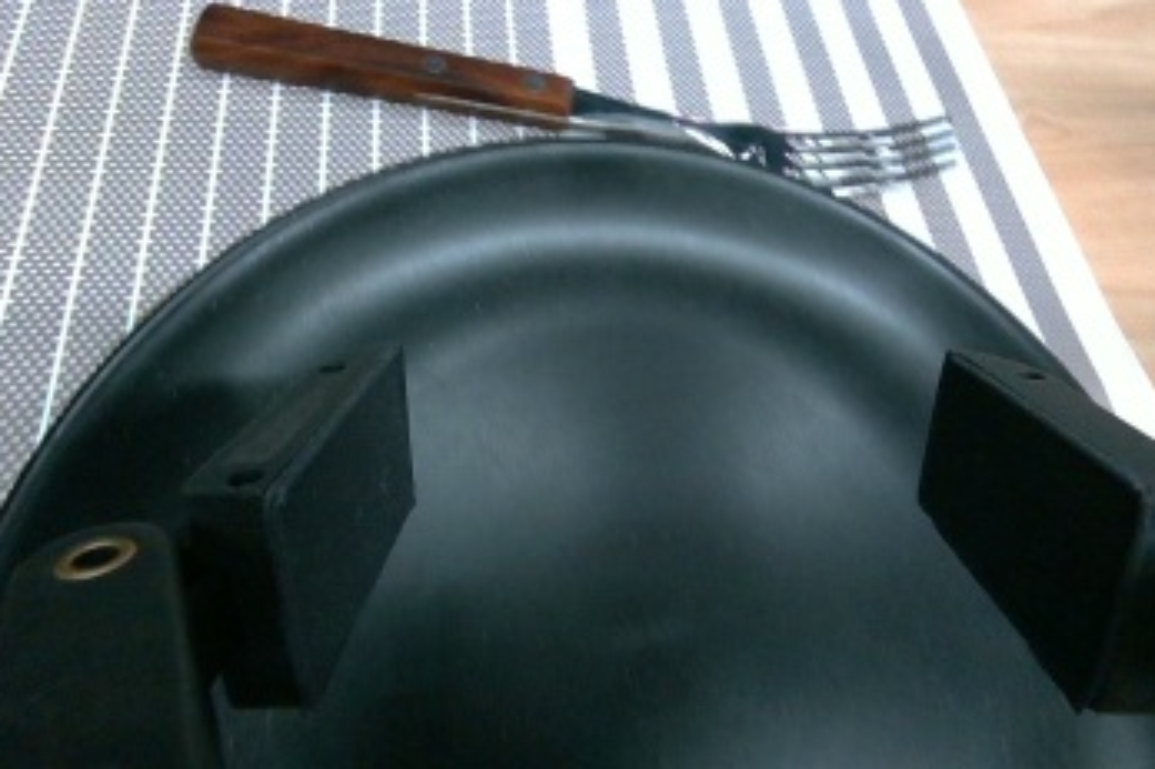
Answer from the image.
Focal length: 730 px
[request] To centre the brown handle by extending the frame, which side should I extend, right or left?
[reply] left
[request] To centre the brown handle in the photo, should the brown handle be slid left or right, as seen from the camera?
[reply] right
